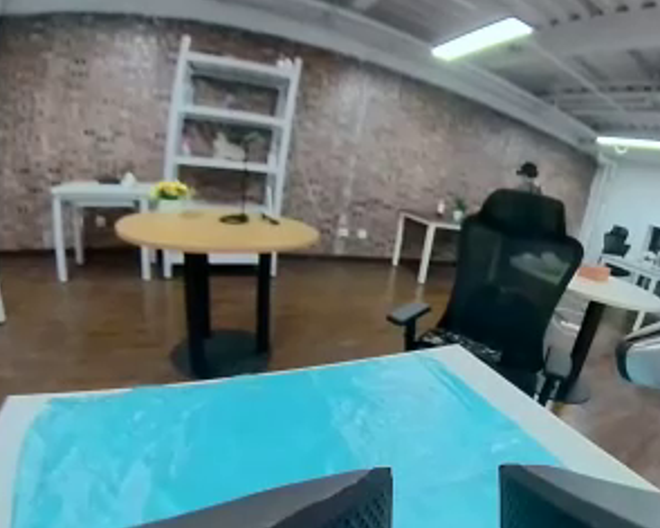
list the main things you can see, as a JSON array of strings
["black office chair", "round wooden-top table", "white shelf unit", "white tables", "yellow flowers", "table with blue covering", "brick wall", "ceiling lights"]
depth of the point at x=459, y=88
It's 4.08 m away.
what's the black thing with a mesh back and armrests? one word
Chair
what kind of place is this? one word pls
Office
What depth does the camera see the point at x=640, y=428 at?
It's 1.30 m away.
Tell me how far it is between the spot located at x=223, y=434 and the point at x=346, y=25.
They're about 3.95 m apart.
